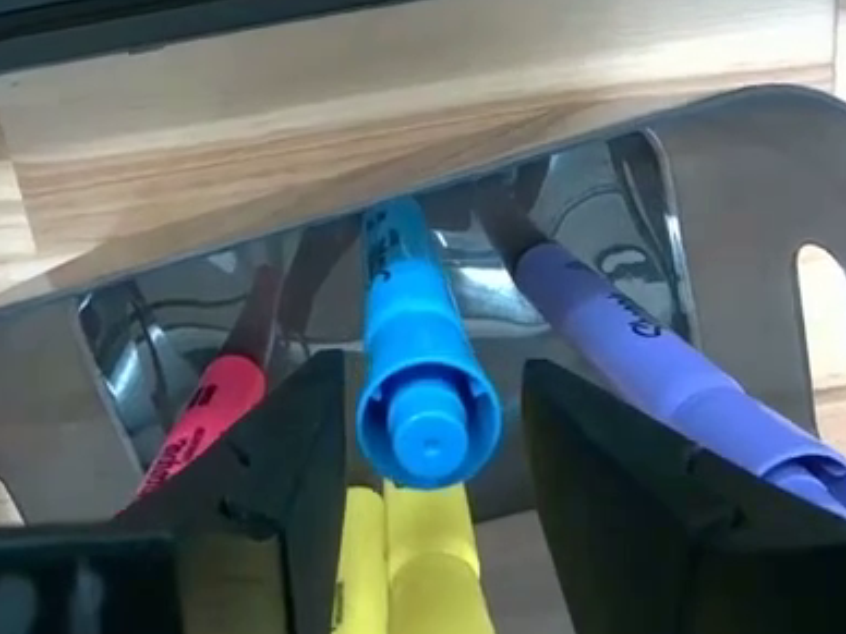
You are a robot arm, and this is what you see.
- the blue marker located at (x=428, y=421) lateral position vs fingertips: left 0.4 centimetres
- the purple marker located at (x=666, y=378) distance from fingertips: 4.0 centimetres
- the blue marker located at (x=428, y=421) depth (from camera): 8.2 centimetres
